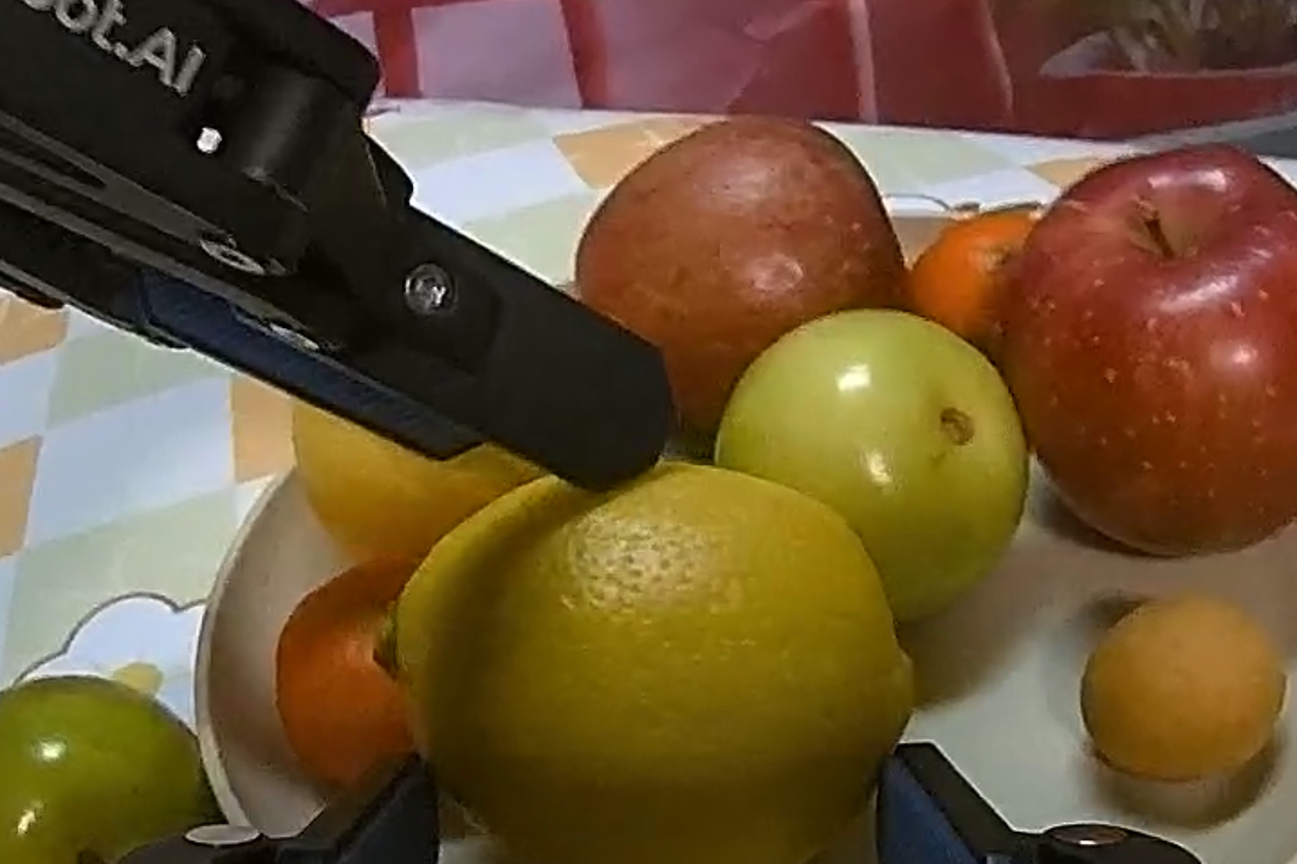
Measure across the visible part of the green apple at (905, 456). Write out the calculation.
Actual span ≈ 4.6 cm
Edge pixels: (773, 342), (1008, 545)
Span in the image = √((1008 - 773)² + (545 - 342)²) = 311 px
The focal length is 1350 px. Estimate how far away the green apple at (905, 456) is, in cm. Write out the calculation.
Distance = focal length · actual span / span in the image = 1350 · 4.6 / 311 = 20.0 cm
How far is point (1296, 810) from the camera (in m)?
0.152
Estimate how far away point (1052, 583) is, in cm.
21.3
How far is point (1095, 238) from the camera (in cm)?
19.2
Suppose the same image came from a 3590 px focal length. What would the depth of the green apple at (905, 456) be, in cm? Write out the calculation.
Distance = focal length · actual span / span in the image = 3590 · 4.6 / 311 = 53.1 cm
